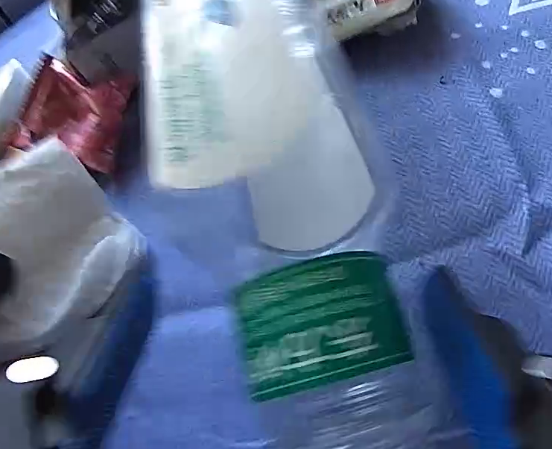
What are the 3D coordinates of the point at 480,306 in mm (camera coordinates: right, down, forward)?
(59, 25, 123)

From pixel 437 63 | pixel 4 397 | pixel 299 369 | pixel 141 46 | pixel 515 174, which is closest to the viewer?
pixel 4 397

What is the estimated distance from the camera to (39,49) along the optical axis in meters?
0.358

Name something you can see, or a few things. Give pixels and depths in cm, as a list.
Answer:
- plastic bottle (254,92): 10.9 cm

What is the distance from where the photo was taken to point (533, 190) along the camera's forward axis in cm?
13.0

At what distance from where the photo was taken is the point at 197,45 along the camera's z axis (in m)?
0.121

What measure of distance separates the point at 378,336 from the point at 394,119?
9.5cm

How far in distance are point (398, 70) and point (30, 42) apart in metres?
0.383

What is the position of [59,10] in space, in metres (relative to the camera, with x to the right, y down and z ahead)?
(-0.125, -0.118, 0.221)

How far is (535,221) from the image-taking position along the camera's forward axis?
126 mm

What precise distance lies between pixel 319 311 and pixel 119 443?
0.103 meters

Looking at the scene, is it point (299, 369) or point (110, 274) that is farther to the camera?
point (110, 274)

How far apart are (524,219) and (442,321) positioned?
0.175 ft

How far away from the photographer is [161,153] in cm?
11.4

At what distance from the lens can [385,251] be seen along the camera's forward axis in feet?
0.471

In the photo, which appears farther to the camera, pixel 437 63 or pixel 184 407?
pixel 437 63

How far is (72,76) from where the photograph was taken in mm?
217

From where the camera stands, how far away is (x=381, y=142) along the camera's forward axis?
16.3 centimetres
